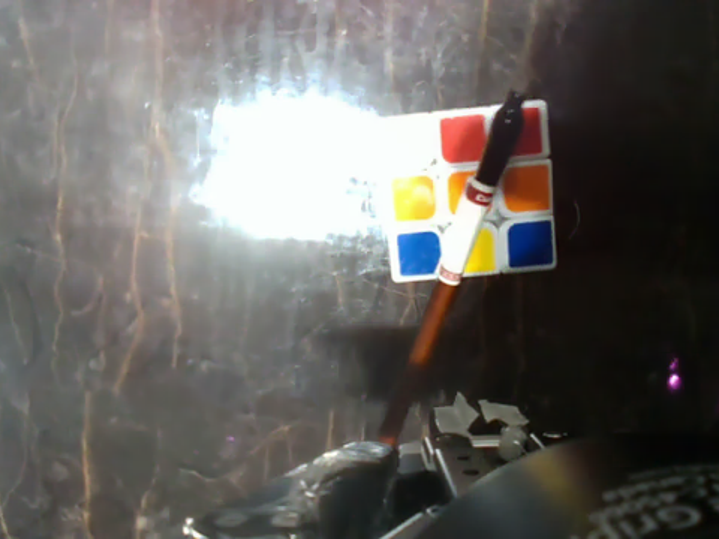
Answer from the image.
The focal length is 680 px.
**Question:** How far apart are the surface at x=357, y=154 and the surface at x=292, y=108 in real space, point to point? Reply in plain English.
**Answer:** Straight line: 3.2 cm.

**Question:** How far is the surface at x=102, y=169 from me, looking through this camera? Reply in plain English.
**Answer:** That's 28.0 cm.

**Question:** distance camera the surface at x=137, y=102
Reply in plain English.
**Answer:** It's 27.5 cm away.

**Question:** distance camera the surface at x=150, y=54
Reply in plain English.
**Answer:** Around 27.2 cm.

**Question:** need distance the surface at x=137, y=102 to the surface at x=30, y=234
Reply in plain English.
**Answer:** Best guess: 7.2 cm.

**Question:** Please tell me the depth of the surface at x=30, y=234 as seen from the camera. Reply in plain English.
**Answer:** Roughly 28.6 cm.

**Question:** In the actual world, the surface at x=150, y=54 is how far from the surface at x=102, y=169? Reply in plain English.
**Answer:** Around 5.1 cm, point to point.

